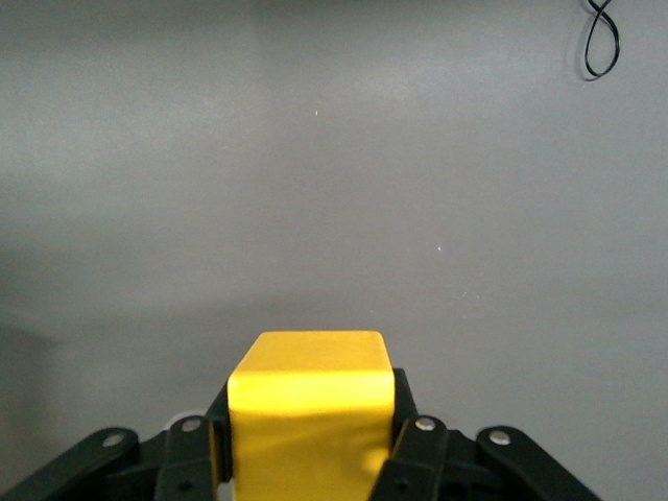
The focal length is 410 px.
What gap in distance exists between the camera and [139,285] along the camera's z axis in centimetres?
56.3

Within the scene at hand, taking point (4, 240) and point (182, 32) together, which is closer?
point (182, 32)

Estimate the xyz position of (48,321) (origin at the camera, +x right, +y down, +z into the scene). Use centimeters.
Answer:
(-41.8, 10.1, 58.0)

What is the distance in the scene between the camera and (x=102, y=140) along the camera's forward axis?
523mm

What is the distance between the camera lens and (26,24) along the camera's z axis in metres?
0.50

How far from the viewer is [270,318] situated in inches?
22.32

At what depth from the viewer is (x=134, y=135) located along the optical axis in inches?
20.49

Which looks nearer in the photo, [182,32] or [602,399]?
[182,32]

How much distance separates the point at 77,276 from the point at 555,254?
2.157 ft

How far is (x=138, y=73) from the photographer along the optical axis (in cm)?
50.5

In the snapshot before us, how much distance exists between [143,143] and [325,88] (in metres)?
0.25

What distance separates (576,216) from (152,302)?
0.59 meters

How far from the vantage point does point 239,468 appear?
12.5 centimetres

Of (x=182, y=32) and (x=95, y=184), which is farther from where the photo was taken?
(x=95, y=184)

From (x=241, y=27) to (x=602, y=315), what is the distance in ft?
1.99

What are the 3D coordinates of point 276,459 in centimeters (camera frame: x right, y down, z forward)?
(-1.9, 6.5, 12.6)

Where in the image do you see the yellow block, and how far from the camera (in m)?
(309, 418), 0.127 m

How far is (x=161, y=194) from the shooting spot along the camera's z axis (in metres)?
0.54
